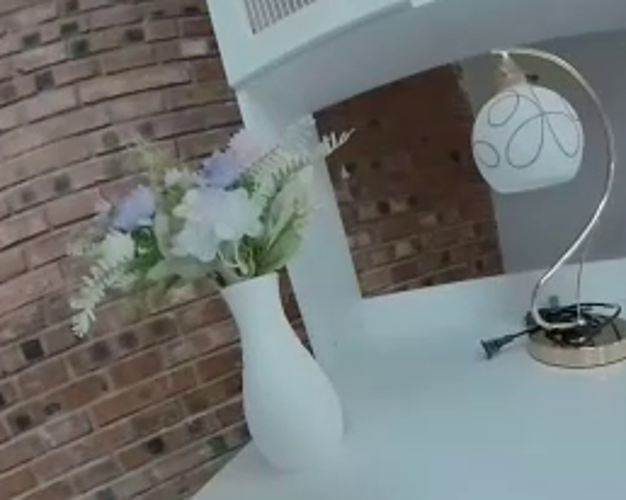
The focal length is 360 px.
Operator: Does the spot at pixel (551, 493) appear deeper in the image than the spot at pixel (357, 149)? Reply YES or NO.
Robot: NO.
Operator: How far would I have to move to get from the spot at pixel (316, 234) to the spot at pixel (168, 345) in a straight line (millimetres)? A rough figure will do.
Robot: Around 396 mm.
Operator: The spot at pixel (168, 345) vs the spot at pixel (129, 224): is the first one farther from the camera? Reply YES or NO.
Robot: YES.
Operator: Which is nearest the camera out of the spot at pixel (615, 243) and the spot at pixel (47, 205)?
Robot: The spot at pixel (47, 205).
